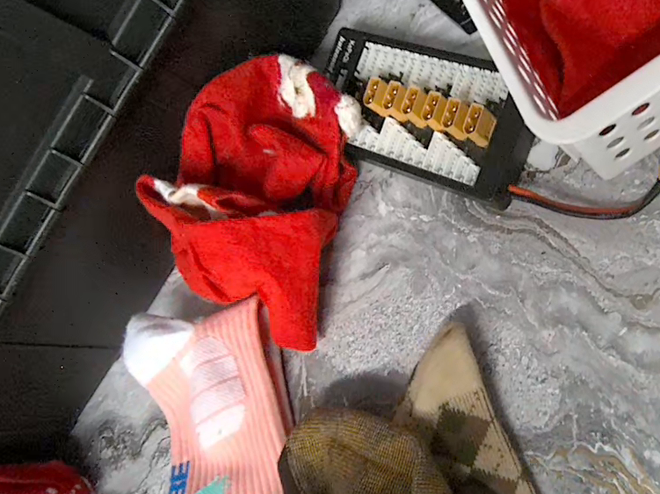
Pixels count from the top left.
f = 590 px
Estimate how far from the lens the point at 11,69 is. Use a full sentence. The estimated depth of the point at 11,69 from the camera is 33.6 centimetres.
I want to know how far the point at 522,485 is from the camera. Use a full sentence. Along the camera's viewing axis, the point at 522,485 is 26.2 centimetres out.
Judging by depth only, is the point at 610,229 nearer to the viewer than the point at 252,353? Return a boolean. true
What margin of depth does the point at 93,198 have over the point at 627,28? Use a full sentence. The depth gap between the point at 627,28 and the farther point at 93,198 is 14.5 centimetres.
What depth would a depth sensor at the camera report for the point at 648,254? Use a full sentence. Looking through the camera, the point at 648,254 is about 25.0 centimetres away.
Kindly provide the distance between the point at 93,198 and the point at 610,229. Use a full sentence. The point at 93,198 and the point at 610,229 are 28.9 centimetres apart.
